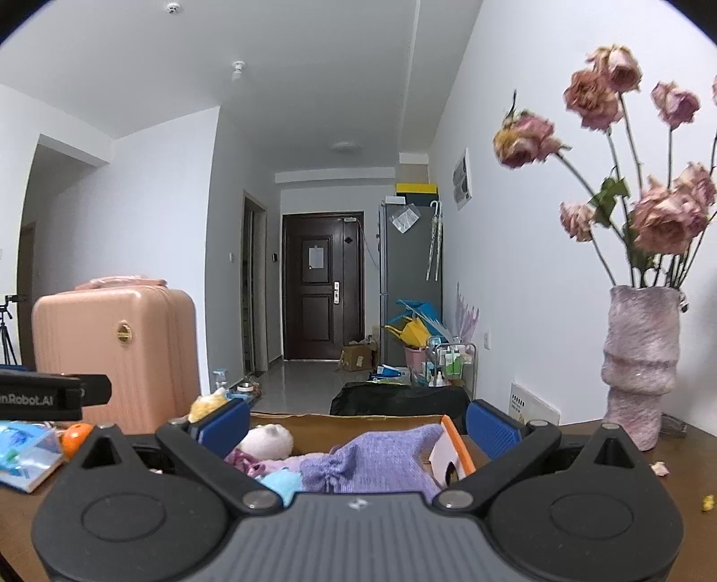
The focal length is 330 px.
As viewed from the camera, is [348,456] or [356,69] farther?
[356,69]

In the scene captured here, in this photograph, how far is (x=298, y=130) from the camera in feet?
10.045

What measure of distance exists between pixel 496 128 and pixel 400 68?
1193 mm

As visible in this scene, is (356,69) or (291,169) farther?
(291,169)

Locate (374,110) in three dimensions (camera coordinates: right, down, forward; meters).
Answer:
(0.136, -1.997, 2.675)

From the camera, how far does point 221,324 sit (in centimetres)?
288.8

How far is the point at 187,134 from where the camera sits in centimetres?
239.7

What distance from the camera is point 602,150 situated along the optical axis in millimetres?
622

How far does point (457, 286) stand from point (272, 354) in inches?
110.83

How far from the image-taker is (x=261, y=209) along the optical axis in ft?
12.551

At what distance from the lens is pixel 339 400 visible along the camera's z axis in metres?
1.146

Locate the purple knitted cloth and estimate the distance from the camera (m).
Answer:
(381, 461), 0.247 m

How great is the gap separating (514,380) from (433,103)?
2.327 m

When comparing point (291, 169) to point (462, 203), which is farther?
point (291, 169)

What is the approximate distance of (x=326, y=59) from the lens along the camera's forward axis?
1877mm

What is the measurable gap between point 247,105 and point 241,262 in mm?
1624

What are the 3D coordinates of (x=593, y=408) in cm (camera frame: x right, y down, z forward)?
(65.7, 24.0, 75.1)

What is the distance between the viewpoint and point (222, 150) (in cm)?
259.6
